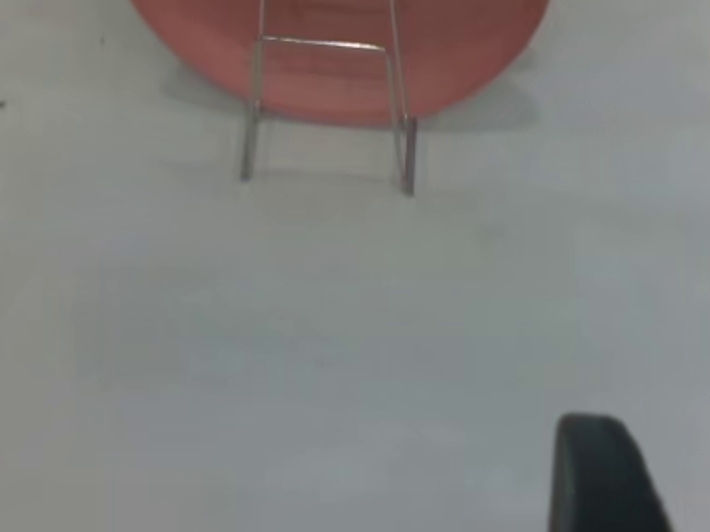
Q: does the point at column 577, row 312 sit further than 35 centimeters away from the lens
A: yes
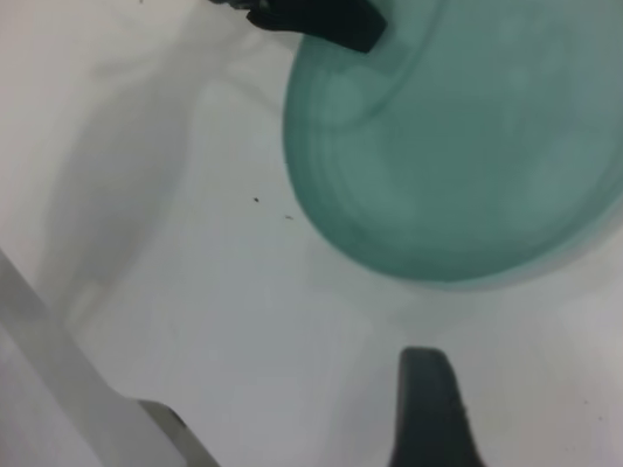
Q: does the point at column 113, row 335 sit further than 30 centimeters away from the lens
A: yes
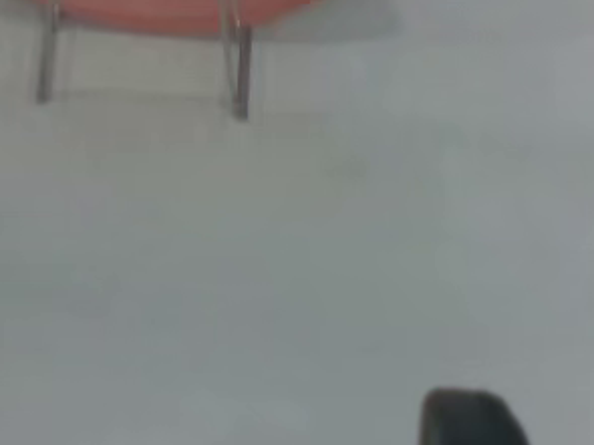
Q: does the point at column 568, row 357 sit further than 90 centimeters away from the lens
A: no
